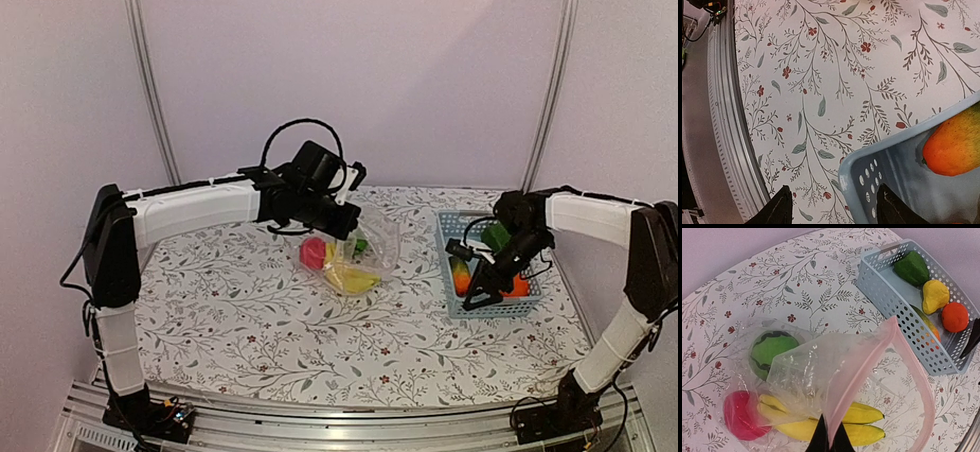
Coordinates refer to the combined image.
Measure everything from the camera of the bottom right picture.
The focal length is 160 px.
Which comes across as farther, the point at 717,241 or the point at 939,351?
the point at 717,241

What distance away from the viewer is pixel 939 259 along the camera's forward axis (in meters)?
0.436

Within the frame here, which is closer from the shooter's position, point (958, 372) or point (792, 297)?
point (958, 372)

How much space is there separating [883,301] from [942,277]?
0.662 ft

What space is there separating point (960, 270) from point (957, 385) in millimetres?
394

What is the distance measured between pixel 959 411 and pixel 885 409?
0.213 meters

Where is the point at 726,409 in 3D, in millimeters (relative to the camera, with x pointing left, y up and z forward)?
(153, -106, 185)

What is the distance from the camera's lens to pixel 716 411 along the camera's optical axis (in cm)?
21.8

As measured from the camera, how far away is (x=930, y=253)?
0.449 m

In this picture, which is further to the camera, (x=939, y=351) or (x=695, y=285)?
(x=695, y=285)

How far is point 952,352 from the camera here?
293 millimetres

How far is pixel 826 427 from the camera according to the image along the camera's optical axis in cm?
7.3

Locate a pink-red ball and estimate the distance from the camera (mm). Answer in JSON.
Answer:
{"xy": [740, 414], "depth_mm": 179}

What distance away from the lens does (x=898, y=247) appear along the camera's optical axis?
0.315m

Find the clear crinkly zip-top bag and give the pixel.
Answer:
[798,368]

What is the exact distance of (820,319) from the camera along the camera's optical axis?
304mm

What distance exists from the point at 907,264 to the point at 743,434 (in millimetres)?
466

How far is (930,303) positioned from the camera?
318 millimetres

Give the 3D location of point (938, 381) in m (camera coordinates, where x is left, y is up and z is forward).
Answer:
(-0.240, -0.096, 0.284)
